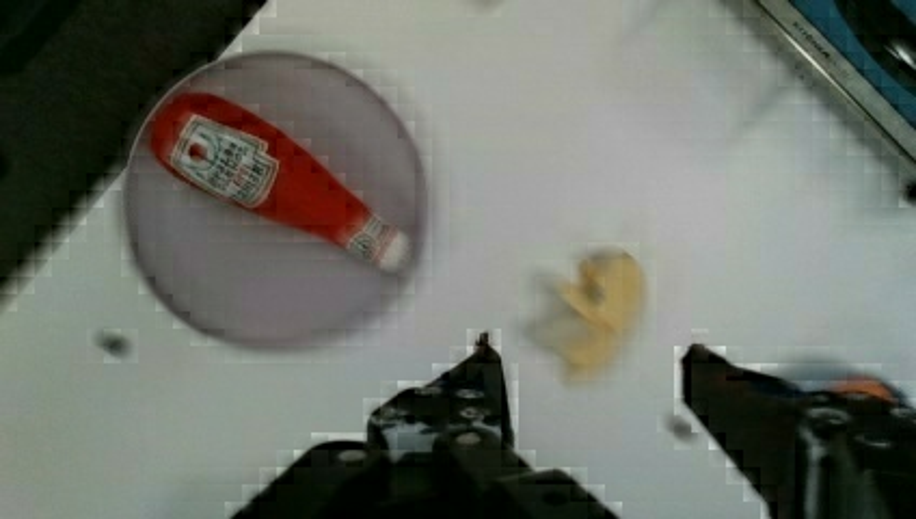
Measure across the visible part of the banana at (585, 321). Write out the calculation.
Real span ≈ 9.7 cm
Endpoints: (557, 350), (638, 269)
Span in the image = √((638 − 557)² + (350 − 269)²) = 115 px
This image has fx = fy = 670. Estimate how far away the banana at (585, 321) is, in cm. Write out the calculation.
Distance from the camera = focal length × real span / span in the image = 670 × 9.7 / 115 = 56.5 cm
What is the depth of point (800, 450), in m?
0.124
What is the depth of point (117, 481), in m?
0.560
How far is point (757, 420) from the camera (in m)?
0.142
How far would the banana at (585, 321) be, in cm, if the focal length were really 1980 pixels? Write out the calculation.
Distance from the camera = focal length × real span / span in the image = 1980 × 9.7 / 115 = 167.0 cm
